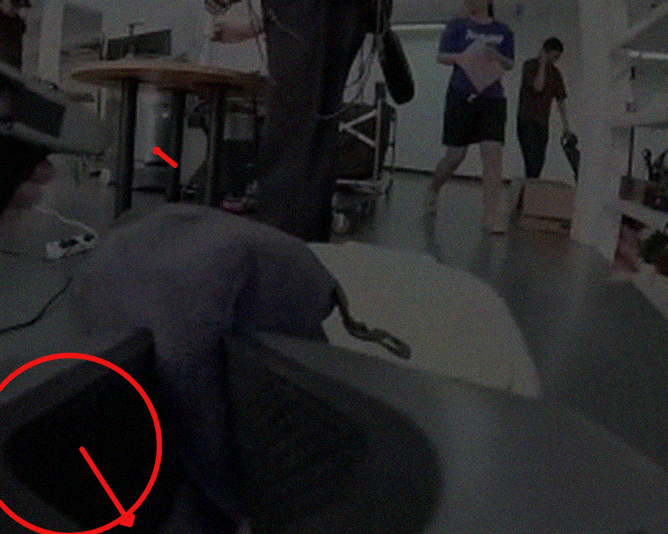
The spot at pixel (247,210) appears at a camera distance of 2.24 m.
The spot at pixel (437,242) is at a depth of 2.13 m.
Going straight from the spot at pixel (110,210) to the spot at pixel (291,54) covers 1.47 m.
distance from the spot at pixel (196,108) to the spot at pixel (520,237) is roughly 2.20 m
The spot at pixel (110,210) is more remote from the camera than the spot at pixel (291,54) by 0.84 m.
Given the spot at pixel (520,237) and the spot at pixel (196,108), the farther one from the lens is the spot at pixel (520,237).
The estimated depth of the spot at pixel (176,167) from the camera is 1.78 m.
